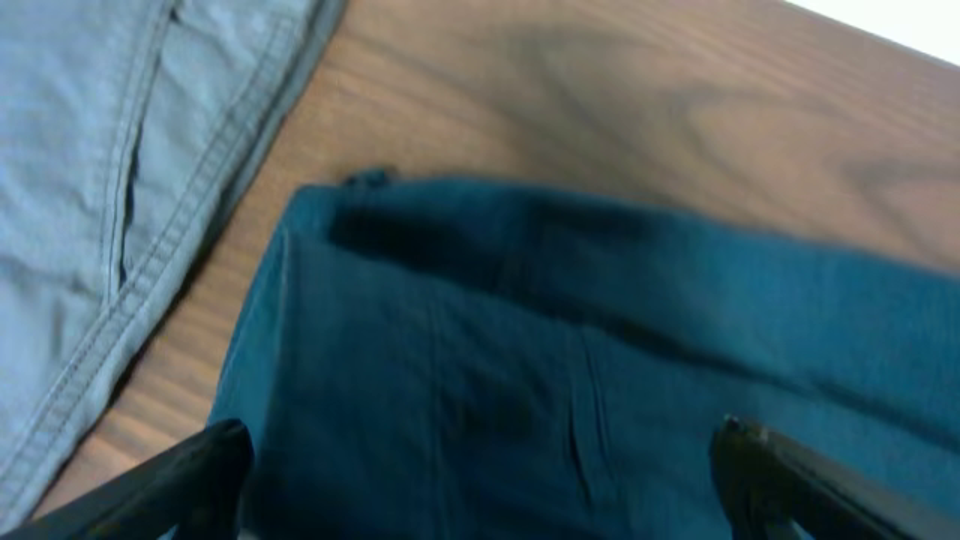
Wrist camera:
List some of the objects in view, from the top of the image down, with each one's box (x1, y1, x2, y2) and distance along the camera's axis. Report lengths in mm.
- light blue denim garment: [0, 0, 345, 531]; 194 mm
- dark teal cloth garment: [212, 172, 960, 538]; 217 mm

